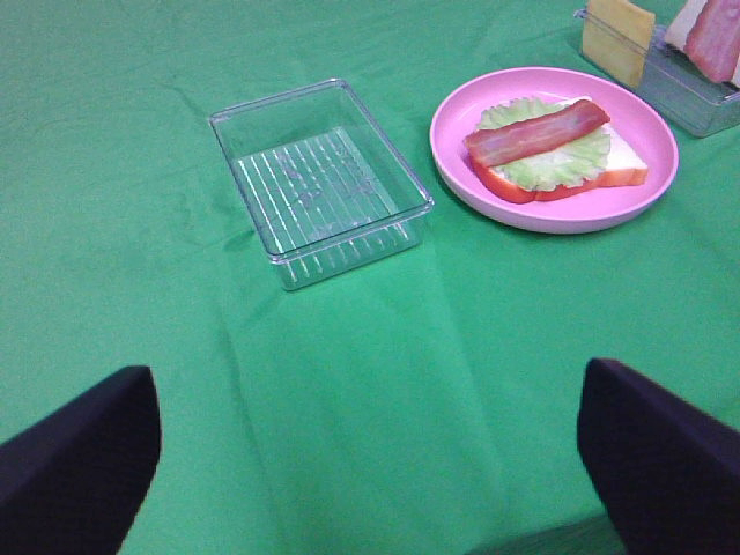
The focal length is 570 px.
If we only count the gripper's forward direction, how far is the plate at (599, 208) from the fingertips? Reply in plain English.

Depth-wise, along the approach, the plate at (599, 208) lies in front of the fingers by 356 mm.

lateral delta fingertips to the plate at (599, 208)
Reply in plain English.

Lining my fingers up with the plate at (599, 208) takes a sideways move of 199 mm right.

